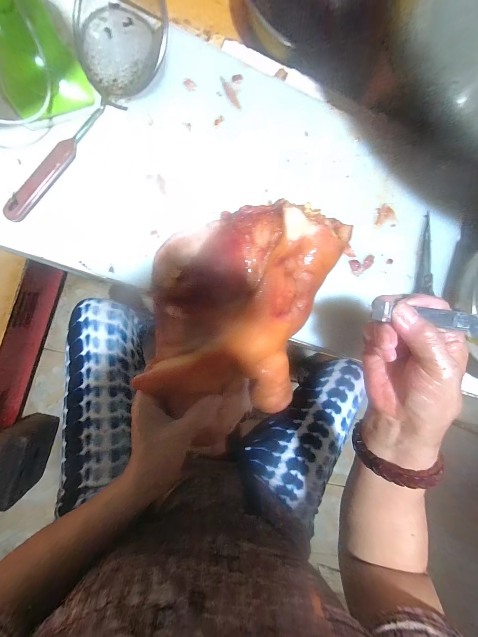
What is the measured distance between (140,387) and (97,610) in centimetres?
15.7

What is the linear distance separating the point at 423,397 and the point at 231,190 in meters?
0.306

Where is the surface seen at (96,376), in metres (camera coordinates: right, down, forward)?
(-0.240, 0.098, 0.401)

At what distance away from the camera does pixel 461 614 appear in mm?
693

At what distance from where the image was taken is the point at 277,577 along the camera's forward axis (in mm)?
207

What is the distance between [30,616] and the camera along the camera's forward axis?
0.610ft

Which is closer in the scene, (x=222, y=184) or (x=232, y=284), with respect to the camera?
(x=232, y=284)

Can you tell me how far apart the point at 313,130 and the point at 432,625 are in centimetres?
54.3

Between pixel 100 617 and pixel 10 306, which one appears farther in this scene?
pixel 10 306

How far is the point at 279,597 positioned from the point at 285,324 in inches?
9.00

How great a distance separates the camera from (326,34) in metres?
0.420

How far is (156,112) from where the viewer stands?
0.966 ft

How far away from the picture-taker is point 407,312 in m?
0.190

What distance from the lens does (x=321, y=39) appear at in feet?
1.394

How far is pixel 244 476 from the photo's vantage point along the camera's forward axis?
1.203ft

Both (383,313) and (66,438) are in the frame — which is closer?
(383,313)

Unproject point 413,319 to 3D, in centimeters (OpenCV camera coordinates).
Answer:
(13.8, 0.1, 18.8)

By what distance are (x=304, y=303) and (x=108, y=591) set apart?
29.1 centimetres

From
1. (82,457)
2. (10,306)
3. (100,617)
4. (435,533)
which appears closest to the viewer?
(100,617)

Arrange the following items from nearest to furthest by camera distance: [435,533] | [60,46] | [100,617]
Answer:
[100,617], [60,46], [435,533]

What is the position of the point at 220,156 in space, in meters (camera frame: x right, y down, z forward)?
(-0.024, -0.211, 0.310)

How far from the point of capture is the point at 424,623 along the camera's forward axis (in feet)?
0.678

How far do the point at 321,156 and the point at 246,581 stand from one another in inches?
18.79
